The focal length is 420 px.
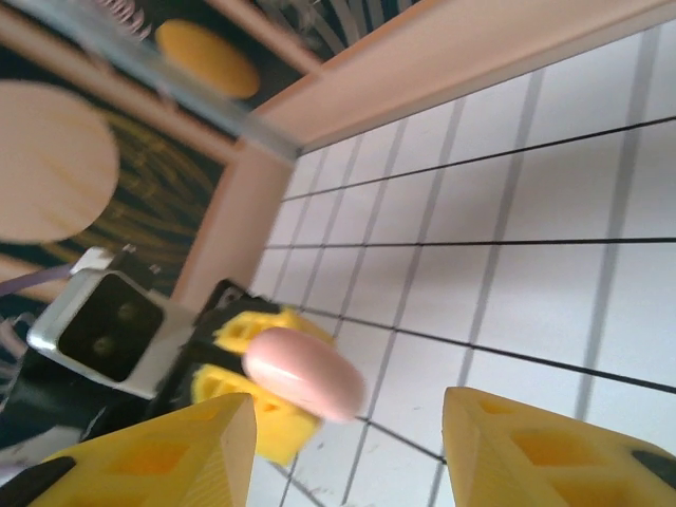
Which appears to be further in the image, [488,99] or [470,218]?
[488,99]

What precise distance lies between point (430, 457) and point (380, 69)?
0.495 m

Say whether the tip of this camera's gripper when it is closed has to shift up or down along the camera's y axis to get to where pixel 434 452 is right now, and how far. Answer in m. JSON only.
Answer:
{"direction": "down", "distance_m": 0.136}

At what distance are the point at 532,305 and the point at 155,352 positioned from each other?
28.7 centimetres

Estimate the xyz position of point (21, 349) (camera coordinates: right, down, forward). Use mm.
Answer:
(-501, 145, 655)

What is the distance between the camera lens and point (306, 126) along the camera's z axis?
31.93 inches

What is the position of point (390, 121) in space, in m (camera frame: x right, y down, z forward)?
(0.080, -0.207, 0.634)

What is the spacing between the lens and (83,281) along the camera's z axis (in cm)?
18.6

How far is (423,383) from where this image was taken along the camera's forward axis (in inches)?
15.71

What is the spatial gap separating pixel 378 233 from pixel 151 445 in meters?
0.485

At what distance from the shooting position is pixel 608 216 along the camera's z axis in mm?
323

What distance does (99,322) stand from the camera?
18.2 cm

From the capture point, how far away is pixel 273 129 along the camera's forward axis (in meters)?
0.863

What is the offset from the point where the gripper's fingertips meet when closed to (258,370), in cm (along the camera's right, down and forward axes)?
(-3.1, 0.7, 5.9)

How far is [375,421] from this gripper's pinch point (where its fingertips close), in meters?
0.361

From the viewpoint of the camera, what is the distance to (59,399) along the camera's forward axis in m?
0.215

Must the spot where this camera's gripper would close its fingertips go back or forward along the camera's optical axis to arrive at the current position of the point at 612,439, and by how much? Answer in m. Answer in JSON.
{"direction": "back", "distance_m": 0.028}

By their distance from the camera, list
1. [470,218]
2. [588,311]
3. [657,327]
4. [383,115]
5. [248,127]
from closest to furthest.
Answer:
[657,327] < [588,311] < [470,218] < [383,115] < [248,127]

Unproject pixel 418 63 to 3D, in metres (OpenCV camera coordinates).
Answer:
(0.108, -0.258, 0.553)

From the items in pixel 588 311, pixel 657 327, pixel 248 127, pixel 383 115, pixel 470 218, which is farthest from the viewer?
pixel 248 127

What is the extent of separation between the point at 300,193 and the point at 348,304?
12.26 inches

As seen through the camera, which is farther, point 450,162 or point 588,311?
point 450,162

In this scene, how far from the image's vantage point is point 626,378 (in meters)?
0.274

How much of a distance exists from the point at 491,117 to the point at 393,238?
17.6cm

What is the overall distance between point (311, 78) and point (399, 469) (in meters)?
0.565

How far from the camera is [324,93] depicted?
68.8 centimetres

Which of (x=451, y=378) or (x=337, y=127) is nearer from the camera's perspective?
(x=451, y=378)
